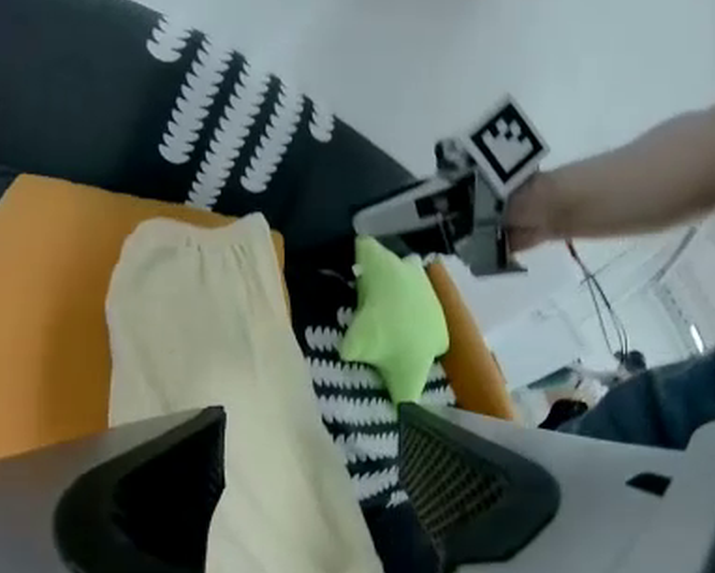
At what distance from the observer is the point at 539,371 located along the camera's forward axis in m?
1.777

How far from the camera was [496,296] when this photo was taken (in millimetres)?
1077

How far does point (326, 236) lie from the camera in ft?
1.892

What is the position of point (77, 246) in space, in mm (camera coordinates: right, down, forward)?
(-280, -37, 201)

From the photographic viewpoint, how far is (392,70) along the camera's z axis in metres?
0.429

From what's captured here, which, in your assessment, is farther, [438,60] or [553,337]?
[553,337]

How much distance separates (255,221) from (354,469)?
0.398 metres

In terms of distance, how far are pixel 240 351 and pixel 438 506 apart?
0.208 metres

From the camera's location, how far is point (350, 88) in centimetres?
43.7

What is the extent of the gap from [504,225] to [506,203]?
2.4 centimetres

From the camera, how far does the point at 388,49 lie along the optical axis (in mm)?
395

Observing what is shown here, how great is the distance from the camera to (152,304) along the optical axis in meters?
0.198

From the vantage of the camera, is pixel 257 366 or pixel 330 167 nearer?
pixel 257 366

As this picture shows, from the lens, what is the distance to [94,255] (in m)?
0.212

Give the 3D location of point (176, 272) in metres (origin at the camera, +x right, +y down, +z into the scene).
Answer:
(-0.165, -0.011, 0.226)

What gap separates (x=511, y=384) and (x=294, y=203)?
6.652 ft

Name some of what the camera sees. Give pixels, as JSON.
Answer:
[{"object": "shorts", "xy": [236, 422]}]

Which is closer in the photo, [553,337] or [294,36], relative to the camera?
[294,36]
